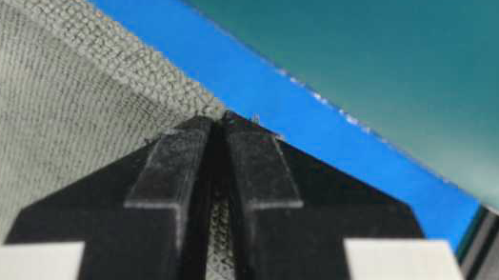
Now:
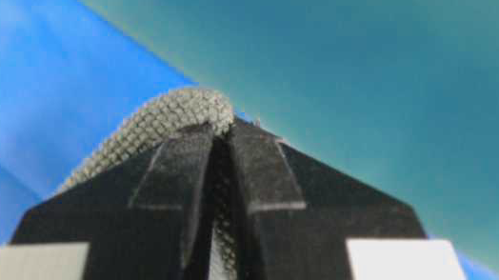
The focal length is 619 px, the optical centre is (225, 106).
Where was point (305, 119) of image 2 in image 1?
out of view
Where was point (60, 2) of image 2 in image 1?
out of view
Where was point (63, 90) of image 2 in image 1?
out of view
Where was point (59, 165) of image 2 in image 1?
out of view
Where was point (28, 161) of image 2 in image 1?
out of view
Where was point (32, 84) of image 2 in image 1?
out of view
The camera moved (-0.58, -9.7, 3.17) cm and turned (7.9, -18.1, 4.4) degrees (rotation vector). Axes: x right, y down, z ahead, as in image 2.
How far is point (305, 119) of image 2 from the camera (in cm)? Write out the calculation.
In image 1: out of view, so can't triangulate
Depth ≈ 42.5 cm
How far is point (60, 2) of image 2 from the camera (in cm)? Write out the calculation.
In image 1: out of view, so can't triangulate
Depth ≈ 49.4 cm
